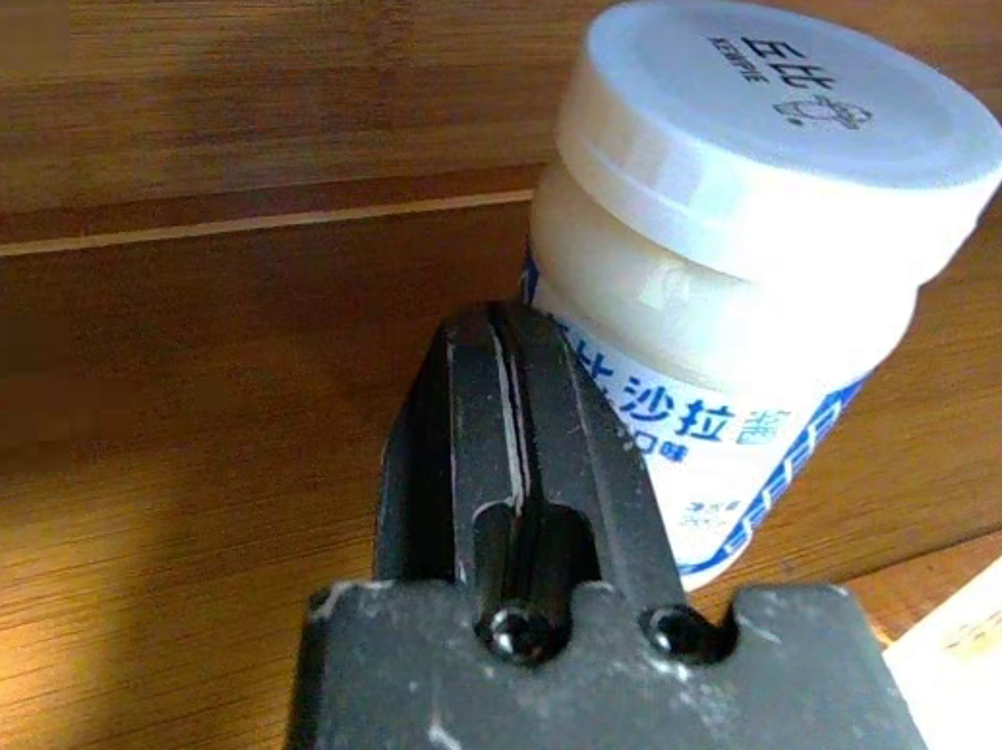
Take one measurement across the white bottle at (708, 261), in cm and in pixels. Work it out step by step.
True span ≈ 4.7 cm
Edges: (557, 162), (871, 368)
Apparent span = √((871 - 557)² + (368 - 162)²) = 376 px
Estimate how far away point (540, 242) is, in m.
0.097
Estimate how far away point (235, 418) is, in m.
0.169
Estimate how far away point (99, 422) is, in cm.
16.6
